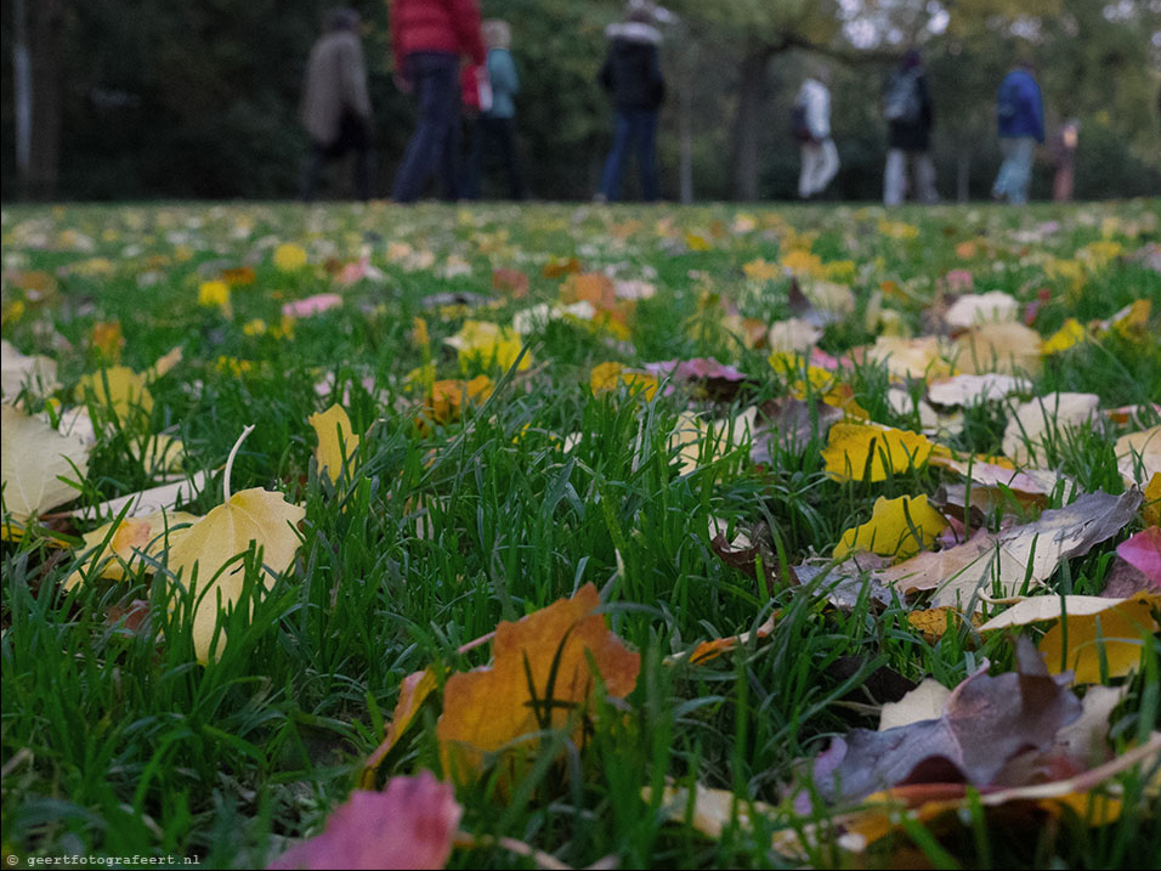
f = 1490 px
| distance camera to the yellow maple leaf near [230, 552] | 647mm |
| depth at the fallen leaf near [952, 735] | 523mm |
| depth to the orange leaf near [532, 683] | 521mm |
